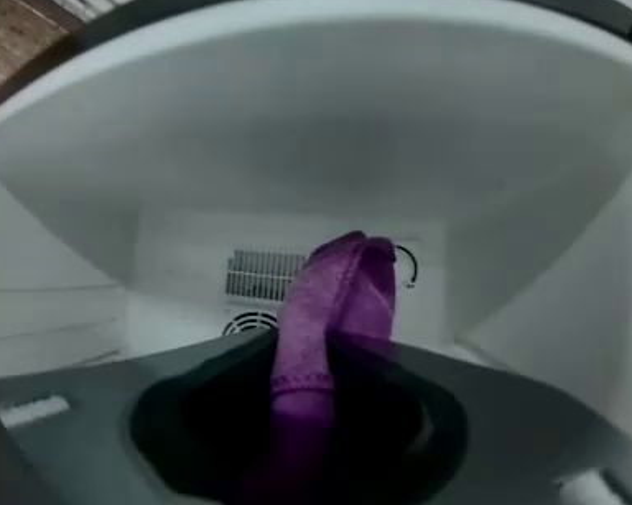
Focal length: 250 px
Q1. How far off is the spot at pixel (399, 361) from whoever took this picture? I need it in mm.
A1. About 77 millimetres from the camera.

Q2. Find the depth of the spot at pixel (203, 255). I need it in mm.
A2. Close to 245 millimetres.

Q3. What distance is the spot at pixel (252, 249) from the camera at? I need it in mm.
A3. It's 238 millimetres away.

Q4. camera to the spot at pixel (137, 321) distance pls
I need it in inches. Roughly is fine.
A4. About 10 inches from the camera.

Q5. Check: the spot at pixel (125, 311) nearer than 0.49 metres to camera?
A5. yes

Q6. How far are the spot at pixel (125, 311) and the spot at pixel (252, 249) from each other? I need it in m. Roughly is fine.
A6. Around 0.18 metres, point to point.

